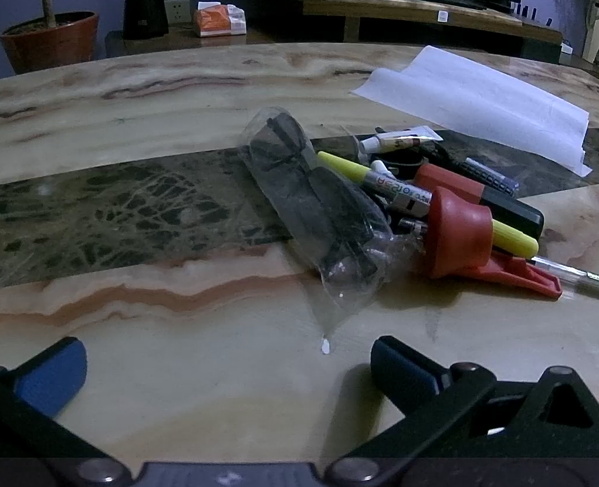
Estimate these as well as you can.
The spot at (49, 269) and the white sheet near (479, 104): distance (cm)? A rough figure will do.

37 cm

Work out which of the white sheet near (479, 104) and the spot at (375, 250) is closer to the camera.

the spot at (375, 250)

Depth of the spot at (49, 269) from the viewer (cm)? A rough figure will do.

18 cm

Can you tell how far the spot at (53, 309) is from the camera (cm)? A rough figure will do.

16 cm

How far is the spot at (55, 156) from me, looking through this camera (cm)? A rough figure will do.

26 cm

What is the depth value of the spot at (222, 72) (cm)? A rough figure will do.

41 cm

